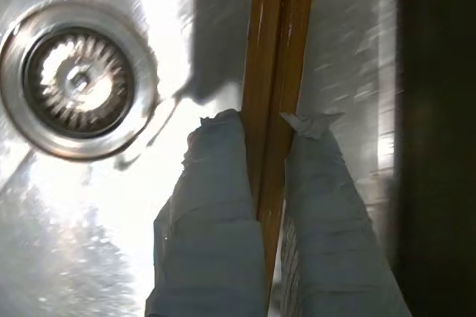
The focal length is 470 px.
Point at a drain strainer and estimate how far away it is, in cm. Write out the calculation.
Position in the image: (77, 79)
Edge pixels: (15, 28), (138, 133)
Apparent size = √((138 − 15)² + (133 − 28)²) = 162 px
Real size ≈ 11.6 cm
Distance = focal length × real size ÷ apparent size = 470 × 11.6 ÷ 162 = 33.7 cm
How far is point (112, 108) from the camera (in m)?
0.36
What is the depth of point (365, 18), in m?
0.35
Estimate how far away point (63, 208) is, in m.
0.37
